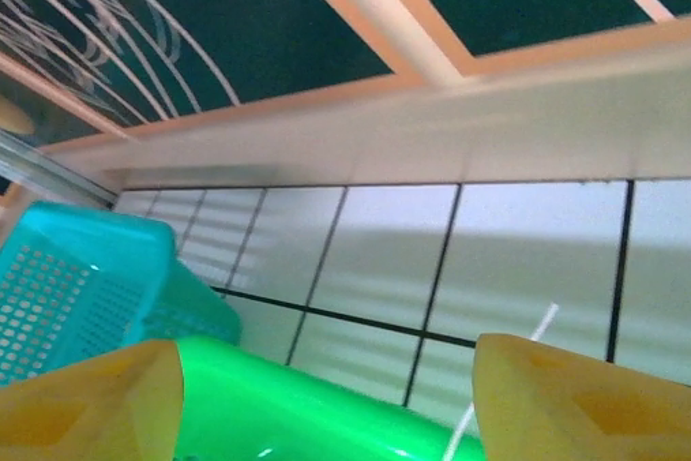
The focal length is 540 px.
### How much more must the gripper move forward for its fingers to be level with the green basket near x=269, y=403, in mm? A rough figure will do. Return JSON.
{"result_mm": 100}

### Do we move right or left to line up with the green basket near x=269, y=403? Return JSON.
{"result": "left"}

### The green basket near x=269, y=403: how far above or below the gripper axis, as the wrist camera sees it, in mm? A rough figure will do. Return JSON. Positive means down.
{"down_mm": 130}

